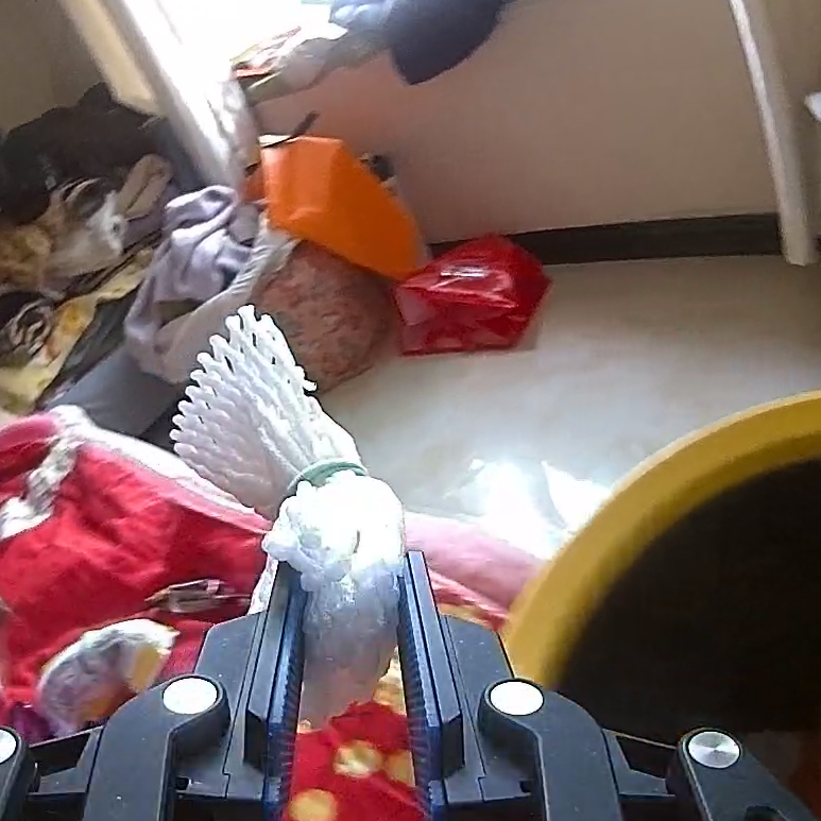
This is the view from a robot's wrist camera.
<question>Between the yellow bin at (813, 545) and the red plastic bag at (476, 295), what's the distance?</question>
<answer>118.2 centimeters.</answer>
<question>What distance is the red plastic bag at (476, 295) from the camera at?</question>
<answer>137.7 centimeters.</answer>
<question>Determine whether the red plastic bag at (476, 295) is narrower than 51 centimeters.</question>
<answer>Yep.</answer>
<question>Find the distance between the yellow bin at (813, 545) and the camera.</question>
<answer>23.8 centimeters.</answer>
